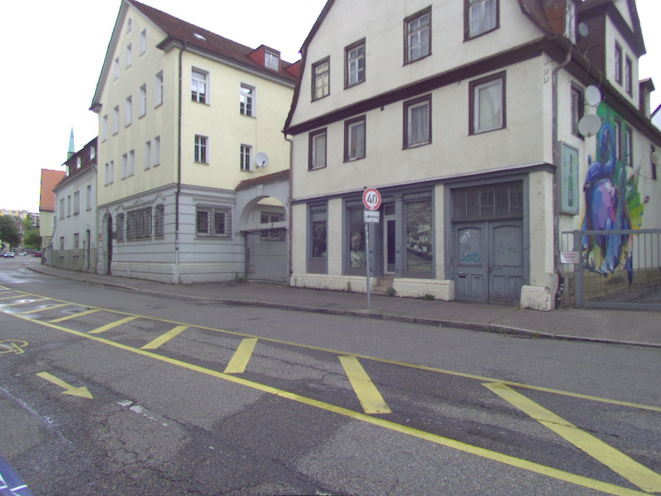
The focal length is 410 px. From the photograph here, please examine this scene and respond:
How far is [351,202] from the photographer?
15.4 metres

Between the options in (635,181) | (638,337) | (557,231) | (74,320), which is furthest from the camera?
(635,181)

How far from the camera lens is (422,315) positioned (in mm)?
10065

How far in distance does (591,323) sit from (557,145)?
4.69 meters

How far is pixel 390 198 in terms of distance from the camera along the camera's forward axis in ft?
46.5

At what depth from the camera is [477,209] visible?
14140mm

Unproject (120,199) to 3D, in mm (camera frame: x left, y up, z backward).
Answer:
(12224, 2716, -23428)

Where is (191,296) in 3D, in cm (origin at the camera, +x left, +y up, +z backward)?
(522, -176, -1522)

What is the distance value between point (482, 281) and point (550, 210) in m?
2.58

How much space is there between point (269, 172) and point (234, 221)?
339cm

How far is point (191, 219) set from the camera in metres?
19.3

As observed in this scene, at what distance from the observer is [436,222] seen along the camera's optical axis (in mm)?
12854

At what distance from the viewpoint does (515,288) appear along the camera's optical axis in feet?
37.6

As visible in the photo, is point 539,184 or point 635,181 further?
point 635,181

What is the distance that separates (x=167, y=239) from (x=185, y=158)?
375cm

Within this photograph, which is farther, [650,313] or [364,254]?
[364,254]

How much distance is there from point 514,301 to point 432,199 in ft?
12.6

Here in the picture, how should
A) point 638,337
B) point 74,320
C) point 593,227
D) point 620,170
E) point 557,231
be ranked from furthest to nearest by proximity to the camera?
point 620,170 → point 593,227 → point 557,231 → point 74,320 → point 638,337

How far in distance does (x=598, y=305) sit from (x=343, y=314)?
21.2 ft

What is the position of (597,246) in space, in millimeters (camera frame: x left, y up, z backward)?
(-8443, 31, -13461)

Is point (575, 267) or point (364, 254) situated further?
point (364, 254)

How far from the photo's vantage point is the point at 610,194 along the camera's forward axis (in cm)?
1452

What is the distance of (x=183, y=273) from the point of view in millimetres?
18867
